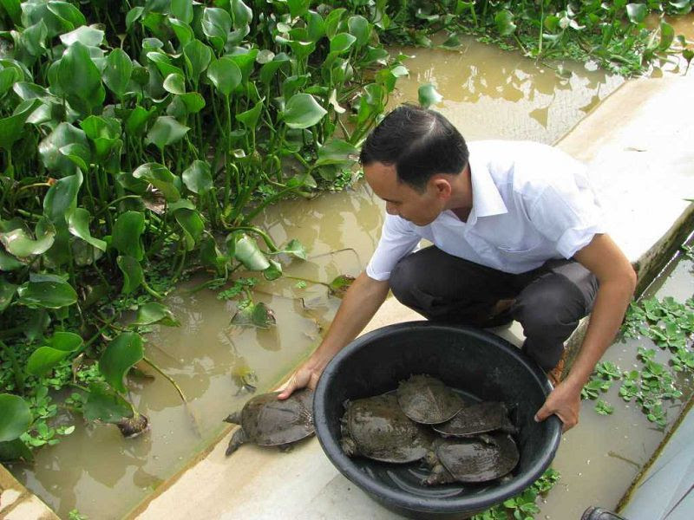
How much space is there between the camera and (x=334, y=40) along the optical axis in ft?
10.3

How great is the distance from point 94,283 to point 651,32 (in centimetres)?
402

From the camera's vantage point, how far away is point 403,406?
1929 mm

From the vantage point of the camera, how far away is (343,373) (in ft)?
6.23

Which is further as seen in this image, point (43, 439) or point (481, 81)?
point (481, 81)

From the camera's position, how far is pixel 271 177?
325cm

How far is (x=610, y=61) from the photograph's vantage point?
4297 mm

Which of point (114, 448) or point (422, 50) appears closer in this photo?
point (114, 448)

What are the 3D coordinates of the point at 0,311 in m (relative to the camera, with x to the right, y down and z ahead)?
(-1.11, 0.17, 2.20)

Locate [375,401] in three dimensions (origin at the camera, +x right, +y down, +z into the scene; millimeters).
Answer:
(80, 404, 1958)

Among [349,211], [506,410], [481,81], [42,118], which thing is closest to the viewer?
[506,410]

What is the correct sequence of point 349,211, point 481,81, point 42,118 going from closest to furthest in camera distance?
point 42,118, point 349,211, point 481,81

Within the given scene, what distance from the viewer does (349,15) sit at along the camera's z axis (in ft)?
13.0

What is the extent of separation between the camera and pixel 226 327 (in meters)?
2.62

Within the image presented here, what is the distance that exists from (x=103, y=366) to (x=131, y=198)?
28.0 inches

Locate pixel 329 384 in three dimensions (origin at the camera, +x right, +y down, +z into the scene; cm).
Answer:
(-5, 33, 183)

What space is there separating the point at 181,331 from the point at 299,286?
19.8 inches

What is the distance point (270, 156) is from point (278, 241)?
14.6 inches

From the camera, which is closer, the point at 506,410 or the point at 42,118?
the point at 506,410

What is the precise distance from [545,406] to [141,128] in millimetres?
1738

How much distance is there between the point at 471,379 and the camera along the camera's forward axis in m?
2.03

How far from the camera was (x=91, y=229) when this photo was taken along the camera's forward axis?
2.63m

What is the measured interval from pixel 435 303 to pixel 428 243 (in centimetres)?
99
